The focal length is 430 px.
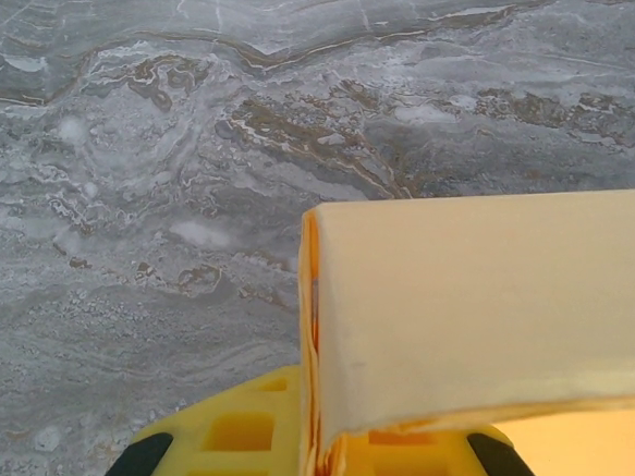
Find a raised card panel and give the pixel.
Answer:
(481,305)

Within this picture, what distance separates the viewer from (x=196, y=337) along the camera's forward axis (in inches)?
8.15

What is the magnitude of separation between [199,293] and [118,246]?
5.3cm

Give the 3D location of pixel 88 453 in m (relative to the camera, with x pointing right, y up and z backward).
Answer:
(-0.099, -0.093, -0.184)

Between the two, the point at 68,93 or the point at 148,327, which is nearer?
the point at 148,327

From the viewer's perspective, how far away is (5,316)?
20.7 centimetres

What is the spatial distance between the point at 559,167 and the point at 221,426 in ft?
0.86

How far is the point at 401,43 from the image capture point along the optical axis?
301mm

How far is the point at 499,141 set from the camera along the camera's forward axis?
0.875ft

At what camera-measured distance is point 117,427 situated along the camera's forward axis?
0.19 m

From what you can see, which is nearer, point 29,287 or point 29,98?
point 29,287

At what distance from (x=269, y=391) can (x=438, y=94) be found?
0.835 ft

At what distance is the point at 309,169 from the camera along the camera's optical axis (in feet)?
0.82

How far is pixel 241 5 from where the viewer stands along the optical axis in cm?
31.1

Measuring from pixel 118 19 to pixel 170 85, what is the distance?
0.259 ft

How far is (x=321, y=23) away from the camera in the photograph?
30.6 centimetres

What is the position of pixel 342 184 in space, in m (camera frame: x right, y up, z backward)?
(0.014, 0.031, -0.248)

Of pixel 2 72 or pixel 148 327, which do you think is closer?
pixel 148 327
